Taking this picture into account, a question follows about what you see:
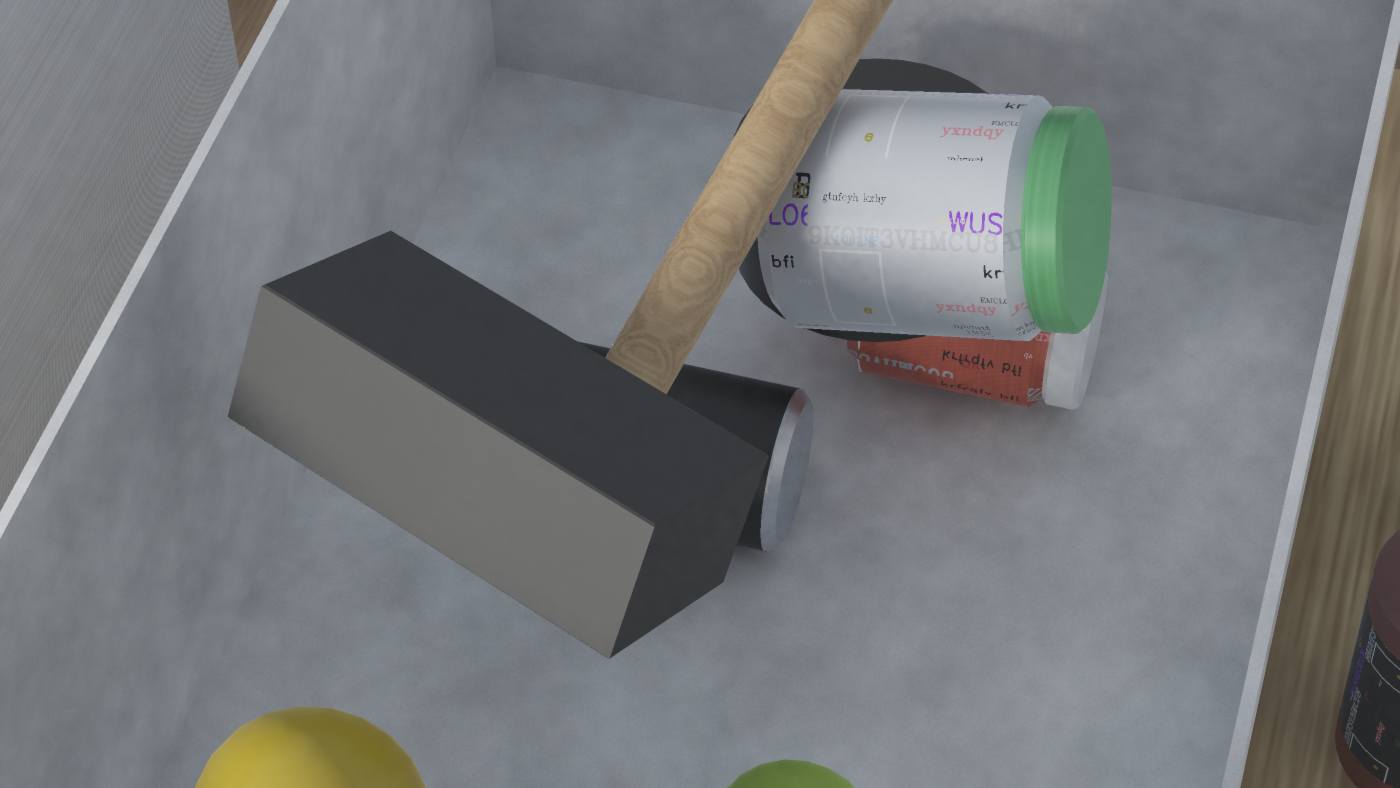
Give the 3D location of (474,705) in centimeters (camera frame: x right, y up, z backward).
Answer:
(-8.7, -12.1, -123.9)

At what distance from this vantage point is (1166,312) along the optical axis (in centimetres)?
136.3

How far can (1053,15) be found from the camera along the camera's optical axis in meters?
1.34

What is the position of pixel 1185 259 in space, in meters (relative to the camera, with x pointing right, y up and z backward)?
(0.210, 0.058, -1.382)

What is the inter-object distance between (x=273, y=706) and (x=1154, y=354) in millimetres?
397

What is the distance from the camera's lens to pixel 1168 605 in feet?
4.15

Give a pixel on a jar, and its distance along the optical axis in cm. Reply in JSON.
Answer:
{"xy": [944, 218], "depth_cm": 113.0}

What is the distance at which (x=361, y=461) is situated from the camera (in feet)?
3.51

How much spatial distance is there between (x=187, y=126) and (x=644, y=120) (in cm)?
31.4

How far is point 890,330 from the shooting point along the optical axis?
3.851ft

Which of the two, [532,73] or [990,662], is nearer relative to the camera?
[990,662]

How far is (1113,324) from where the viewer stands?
1359 mm

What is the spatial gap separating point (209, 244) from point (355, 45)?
0.481 ft

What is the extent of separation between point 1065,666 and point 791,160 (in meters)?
0.25

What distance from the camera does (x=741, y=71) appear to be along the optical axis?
1.42m

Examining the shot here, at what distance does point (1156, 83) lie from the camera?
4.453ft

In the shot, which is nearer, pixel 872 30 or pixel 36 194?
pixel 872 30
